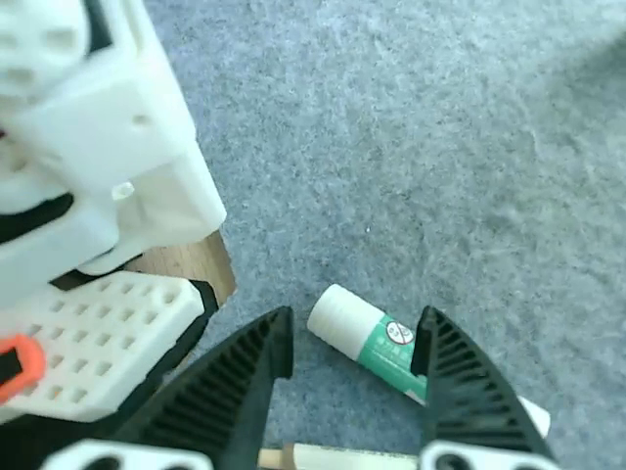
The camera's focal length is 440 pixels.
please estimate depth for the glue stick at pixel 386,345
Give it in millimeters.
144 mm
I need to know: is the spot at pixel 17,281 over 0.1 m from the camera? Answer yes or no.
yes
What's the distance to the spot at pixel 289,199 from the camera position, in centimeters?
19.2 cm
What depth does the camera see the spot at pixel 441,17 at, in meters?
0.241 m
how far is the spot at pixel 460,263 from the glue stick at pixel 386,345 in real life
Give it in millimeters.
52 mm
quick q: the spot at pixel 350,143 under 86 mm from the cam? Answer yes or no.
no
